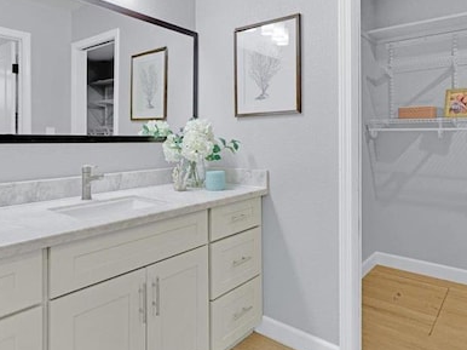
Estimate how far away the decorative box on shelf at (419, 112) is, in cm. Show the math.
Edge pixels: (397, 112), (437, 112)
True size ≈ 30.5 cm
Apparent size = 437 - 397 = 40 px
Focal length ≈ 360 px
Depth = focal length × true size / apparent size = 360 × 30.5 / 40 = 274.5 cm
